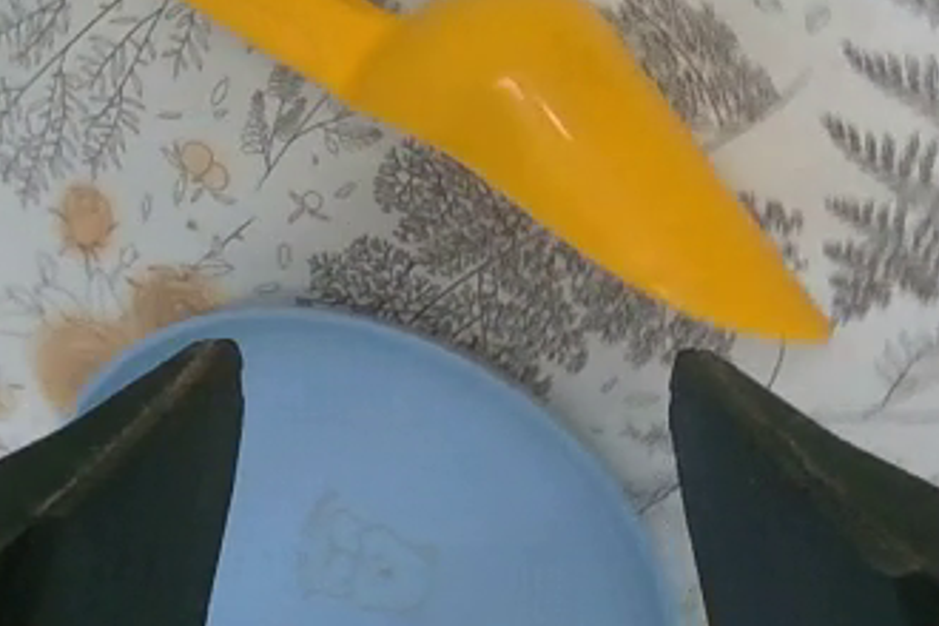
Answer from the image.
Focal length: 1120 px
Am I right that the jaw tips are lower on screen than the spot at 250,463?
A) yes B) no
B
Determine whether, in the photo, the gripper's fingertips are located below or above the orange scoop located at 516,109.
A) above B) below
B
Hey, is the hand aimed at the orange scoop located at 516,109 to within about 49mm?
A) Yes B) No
A
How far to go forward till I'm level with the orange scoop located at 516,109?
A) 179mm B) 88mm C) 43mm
B
